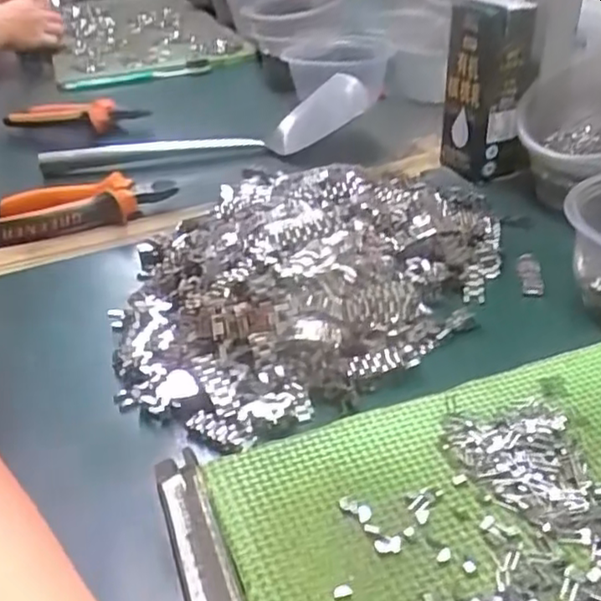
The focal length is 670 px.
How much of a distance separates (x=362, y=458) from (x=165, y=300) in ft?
0.585

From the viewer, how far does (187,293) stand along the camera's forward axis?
1.377 feet

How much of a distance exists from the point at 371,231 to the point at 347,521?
214 millimetres

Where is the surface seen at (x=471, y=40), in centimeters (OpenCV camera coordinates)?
(13.3, -20.2, 53.5)

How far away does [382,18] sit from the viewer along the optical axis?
37.16 inches

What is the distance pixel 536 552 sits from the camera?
10.42 inches

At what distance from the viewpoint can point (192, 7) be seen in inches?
52.84

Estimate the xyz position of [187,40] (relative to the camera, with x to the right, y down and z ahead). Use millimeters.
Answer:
(-174, -398, 1037)

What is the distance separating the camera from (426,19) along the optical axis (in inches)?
39.34

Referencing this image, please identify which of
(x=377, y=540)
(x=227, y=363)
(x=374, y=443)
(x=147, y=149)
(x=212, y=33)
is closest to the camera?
(x=377, y=540)

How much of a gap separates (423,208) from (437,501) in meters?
0.237

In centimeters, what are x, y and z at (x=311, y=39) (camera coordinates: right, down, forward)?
(1.3, -30.4, 79.6)

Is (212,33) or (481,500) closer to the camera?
(481,500)

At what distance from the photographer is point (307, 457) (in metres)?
0.312

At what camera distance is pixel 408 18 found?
97.7 cm

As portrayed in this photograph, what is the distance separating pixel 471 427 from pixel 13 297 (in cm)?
33.5

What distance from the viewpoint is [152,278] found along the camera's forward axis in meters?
0.444

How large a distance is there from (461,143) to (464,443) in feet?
1.094

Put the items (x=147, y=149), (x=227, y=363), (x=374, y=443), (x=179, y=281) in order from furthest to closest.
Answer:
(x=147, y=149)
(x=179, y=281)
(x=227, y=363)
(x=374, y=443)

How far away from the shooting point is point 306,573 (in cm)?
26.1

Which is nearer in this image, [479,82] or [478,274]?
[478,274]

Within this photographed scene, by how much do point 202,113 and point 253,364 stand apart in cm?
65.6

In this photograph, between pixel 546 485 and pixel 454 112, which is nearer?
pixel 546 485
